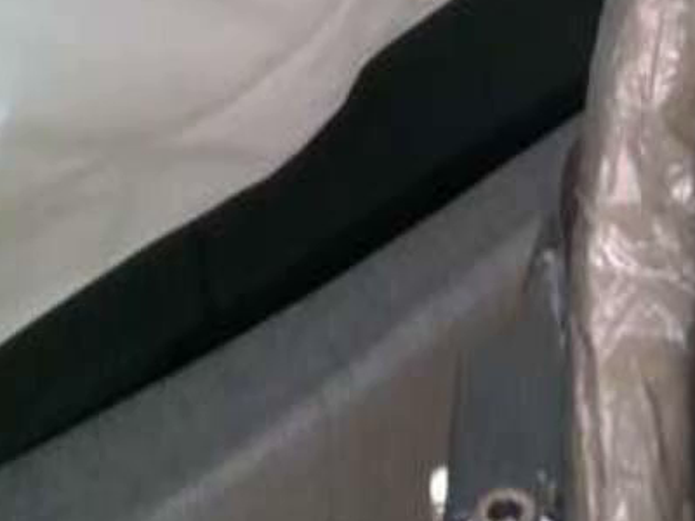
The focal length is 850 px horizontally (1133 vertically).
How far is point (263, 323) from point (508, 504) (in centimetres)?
33.0

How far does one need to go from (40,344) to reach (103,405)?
0.132 feet

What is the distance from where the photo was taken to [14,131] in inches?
9.60

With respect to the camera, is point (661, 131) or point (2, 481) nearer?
point (661, 131)

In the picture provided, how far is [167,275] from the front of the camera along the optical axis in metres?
0.394

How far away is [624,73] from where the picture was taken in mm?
98

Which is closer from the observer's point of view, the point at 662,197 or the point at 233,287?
the point at 662,197

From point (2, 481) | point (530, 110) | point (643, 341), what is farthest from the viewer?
point (530, 110)

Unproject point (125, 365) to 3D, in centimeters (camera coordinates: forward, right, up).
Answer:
(39.7, -9.4, -3.5)

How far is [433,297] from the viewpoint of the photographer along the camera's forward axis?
434 mm

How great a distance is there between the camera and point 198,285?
0.405 meters

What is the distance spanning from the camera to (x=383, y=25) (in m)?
0.341

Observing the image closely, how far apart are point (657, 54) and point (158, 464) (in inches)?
12.62

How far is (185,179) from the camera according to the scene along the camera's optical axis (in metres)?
0.305

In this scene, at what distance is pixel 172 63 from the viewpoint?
0.265 m

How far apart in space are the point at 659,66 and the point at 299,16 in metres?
0.204

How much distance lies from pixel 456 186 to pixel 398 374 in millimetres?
101

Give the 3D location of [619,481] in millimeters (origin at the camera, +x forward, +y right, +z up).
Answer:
(89, 30, -18)

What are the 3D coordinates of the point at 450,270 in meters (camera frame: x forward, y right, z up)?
(0.443, 0.055, -0.004)

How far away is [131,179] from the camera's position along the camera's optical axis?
0.290 m

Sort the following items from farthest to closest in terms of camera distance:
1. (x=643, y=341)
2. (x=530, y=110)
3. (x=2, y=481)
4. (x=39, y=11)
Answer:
1. (x=530, y=110)
2. (x=2, y=481)
3. (x=39, y=11)
4. (x=643, y=341)

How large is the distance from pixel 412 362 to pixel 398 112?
93 millimetres
